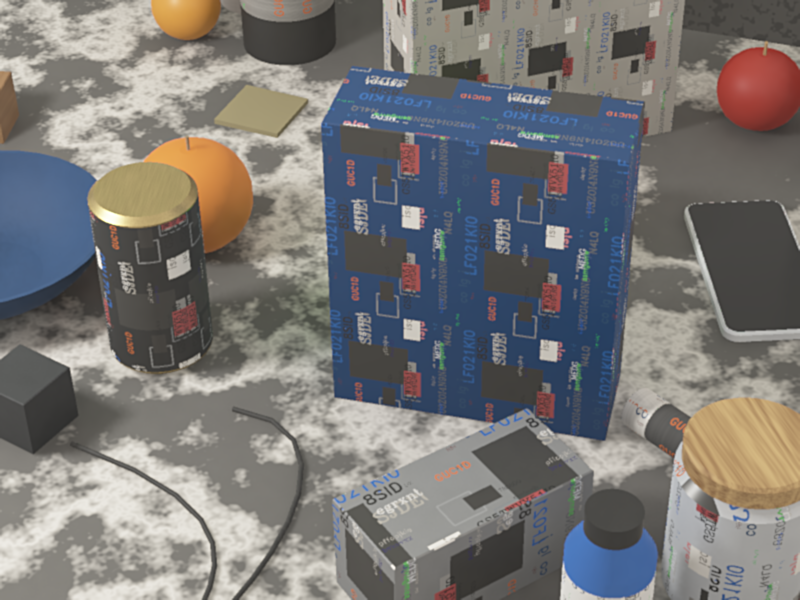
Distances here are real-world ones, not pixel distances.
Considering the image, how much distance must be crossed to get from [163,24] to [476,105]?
50.7cm

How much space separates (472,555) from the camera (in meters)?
0.893

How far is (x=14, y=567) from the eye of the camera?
0.953 metres

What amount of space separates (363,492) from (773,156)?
1.670ft

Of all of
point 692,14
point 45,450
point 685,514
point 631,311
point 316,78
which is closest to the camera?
point 685,514

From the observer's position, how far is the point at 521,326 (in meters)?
0.987

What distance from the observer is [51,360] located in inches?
40.50

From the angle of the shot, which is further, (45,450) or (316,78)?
(316,78)

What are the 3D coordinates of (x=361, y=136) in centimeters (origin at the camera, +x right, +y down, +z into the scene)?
(-2.1, -8.9, 93.3)

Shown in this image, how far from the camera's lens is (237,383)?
107.2 cm

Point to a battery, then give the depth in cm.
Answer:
(655, 420), 100.8 cm

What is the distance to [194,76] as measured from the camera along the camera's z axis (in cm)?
136.1

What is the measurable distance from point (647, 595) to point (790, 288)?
33.1cm

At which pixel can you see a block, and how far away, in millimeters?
(34, 398), 1005 millimeters

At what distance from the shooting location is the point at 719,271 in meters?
1.142

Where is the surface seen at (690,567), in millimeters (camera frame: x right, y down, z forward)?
(151, 139, 892)

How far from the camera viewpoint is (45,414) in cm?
102.0

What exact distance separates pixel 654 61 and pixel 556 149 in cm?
36.2

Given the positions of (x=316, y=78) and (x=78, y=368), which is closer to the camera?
(x=78, y=368)
